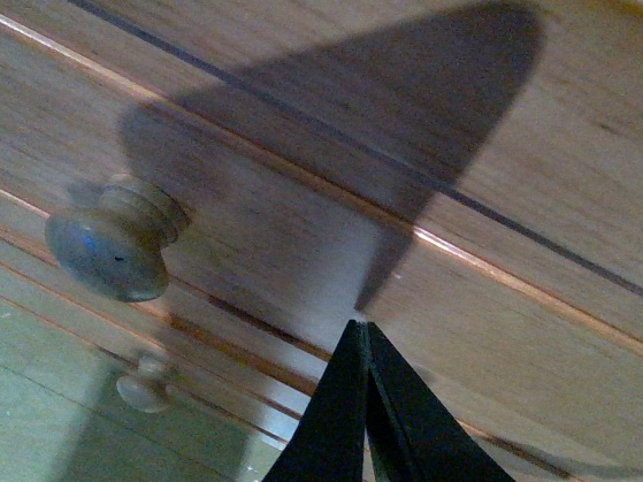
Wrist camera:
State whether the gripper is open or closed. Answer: The gripper looks closed, with its dark tips together.
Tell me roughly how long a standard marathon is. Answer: A standard marathon is about 42.2 kilometres long.
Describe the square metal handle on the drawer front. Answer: The handle isn't square metal; it is a rounded wooden knob.
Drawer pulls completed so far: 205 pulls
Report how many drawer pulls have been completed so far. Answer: 205 pulls
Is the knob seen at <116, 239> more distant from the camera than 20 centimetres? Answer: no
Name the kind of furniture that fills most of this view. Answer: Wooden drawers
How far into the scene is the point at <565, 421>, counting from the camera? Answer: about 11.1 centimetres
